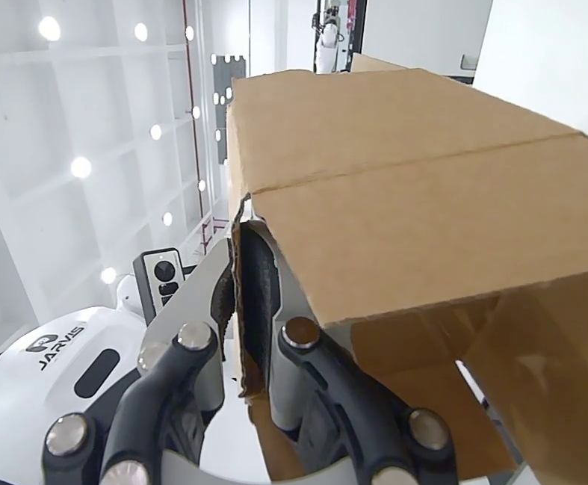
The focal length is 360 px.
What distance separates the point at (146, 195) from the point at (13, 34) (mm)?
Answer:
3044 millimetres
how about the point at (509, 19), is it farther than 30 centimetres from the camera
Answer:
yes
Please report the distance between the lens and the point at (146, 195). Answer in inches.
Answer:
249.7 inches
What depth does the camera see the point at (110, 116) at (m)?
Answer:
5.454 metres
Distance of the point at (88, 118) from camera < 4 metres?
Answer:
no
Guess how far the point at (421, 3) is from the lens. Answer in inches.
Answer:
32.8 inches
